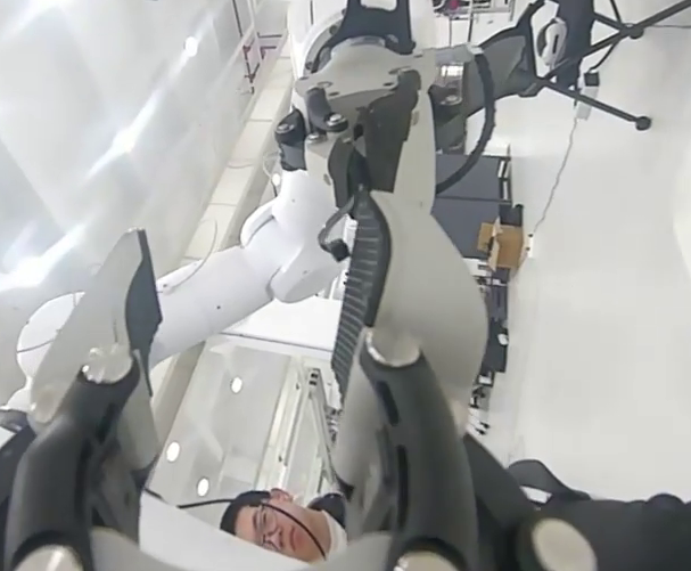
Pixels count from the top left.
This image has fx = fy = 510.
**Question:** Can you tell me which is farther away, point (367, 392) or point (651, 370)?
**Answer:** Point (651, 370).

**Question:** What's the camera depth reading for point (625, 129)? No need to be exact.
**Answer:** 2.8 metres.

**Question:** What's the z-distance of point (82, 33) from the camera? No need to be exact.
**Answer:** 3.6 metres.

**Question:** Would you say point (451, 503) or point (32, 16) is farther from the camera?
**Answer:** Point (32, 16).

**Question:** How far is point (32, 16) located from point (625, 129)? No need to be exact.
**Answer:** 3.8 metres.

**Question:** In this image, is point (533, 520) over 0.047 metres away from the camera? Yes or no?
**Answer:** Yes.

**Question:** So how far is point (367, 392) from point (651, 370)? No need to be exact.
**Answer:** 2.5 metres.

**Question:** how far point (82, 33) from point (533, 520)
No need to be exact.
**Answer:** 4.6 metres.

